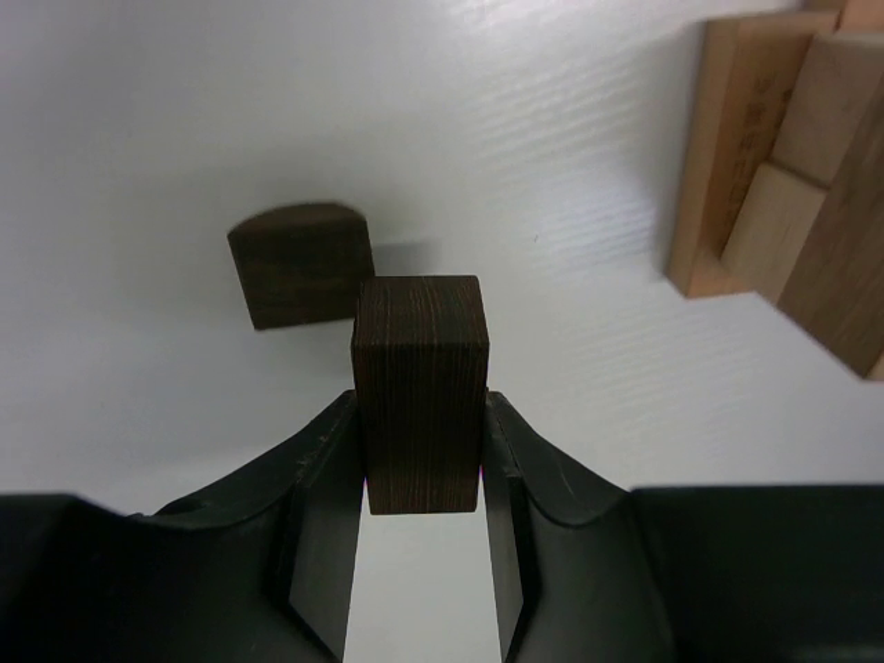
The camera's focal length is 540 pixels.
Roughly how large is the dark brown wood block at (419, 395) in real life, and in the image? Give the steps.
Physical size ≈ 6.3 cm
Edges: (419, 278), (419, 513)
Size in pixels = 513 − 278 = 235 px
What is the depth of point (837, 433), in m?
0.227
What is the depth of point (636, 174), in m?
0.154
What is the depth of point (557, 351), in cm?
18.7
